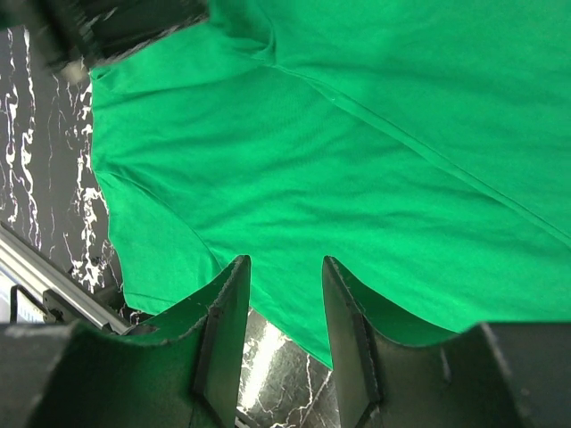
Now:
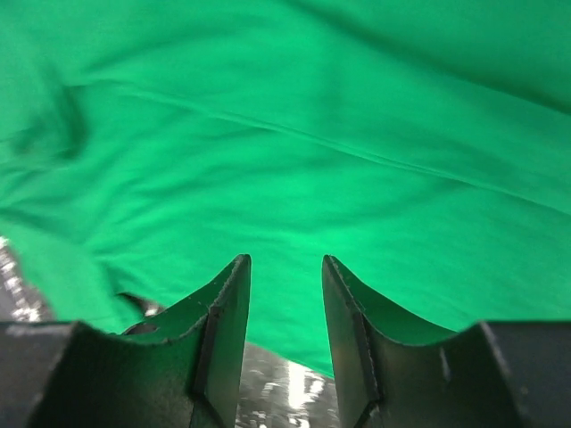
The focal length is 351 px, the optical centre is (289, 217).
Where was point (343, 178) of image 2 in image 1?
[557, 274]
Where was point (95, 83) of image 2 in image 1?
[302, 85]
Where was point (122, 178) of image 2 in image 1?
[284, 185]
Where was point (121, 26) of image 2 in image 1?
[371, 45]
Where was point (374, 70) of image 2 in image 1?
out of view
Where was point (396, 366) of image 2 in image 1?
on the gripper
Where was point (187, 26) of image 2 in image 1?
[455, 73]
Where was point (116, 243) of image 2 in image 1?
[240, 242]
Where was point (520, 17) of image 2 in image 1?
out of view
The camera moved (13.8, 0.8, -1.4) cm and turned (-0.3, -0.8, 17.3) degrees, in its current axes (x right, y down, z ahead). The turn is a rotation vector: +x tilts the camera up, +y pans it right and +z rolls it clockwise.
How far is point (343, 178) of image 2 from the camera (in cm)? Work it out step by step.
Match in image 1: (557, 274)
Lens distortion: small
Without the rotation = (557, 274) rotated by (0.3, 0.8, -17.3) degrees = (569, 189)
Parallax in x = 569 - 343 = 226 px
Pixels from centre = 569 - 289 = 280 px
Depth = (focal length * move right - pixels from centre * move ahead) / parallax = (351 * 13.8 - 280 * (-1.4)) / 226 = (4843.8 - (-392)) / 226 = 5235.8 / 226 = 23.2 cm
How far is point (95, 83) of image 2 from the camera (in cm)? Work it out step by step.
Match in image 1: (302, 85)
Lens distortion: small
Without the rotation = (302, 85) rotated by (0.3, 0.8, -17.3) degrees = (267, 84)
Parallax in x = 267 - 95 = 172 px
Pixels from centre = 267 - 289 = -22 px
Depth = (focal length * move right - pixels from centre * move ahead) / parallax = (351 * 13.8 - (-22) * (-1.4)) / 172 = (4843.8 - 30.8) / 172 = 4813 / 172 = 28.0 cm
